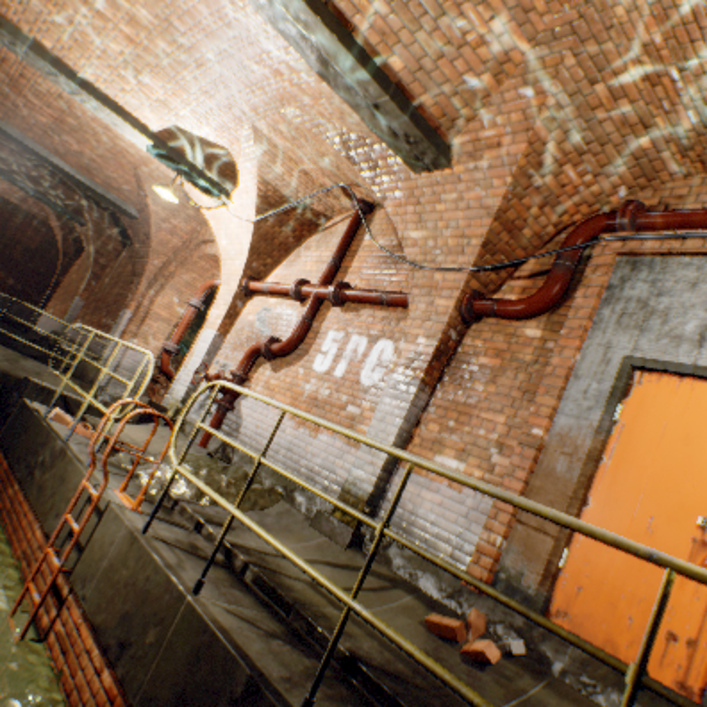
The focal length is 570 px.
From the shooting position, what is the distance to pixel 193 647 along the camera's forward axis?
331 cm

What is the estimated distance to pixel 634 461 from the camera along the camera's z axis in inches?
171

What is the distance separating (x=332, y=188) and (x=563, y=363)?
476 cm

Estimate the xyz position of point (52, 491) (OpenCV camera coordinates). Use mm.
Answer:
(-3121, 1423, 5908)

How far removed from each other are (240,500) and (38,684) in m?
2.10

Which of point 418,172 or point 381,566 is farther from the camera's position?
point 418,172

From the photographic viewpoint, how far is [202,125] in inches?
325

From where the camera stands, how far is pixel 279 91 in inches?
265

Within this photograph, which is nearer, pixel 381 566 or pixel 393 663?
pixel 393 663

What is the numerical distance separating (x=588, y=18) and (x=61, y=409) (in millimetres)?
8414

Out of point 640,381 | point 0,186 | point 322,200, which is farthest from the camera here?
point 0,186

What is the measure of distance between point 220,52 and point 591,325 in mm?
5112

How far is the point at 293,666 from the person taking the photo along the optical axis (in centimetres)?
326

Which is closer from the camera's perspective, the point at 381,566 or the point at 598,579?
the point at 598,579

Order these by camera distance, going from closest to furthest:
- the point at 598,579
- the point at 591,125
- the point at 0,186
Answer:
1. the point at 598,579
2. the point at 591,125
3. the point at 0,186

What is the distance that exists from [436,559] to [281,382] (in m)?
5.81

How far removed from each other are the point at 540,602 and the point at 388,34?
4.69 metres

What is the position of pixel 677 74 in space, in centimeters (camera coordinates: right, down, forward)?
(242, -210, 426)

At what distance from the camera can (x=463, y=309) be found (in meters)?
6.03

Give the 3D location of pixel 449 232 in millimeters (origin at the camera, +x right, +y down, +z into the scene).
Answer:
(1022, -1306, 6126)

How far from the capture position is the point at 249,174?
885 centimetres

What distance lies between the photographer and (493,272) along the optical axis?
607 centimetres

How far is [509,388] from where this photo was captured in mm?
5481
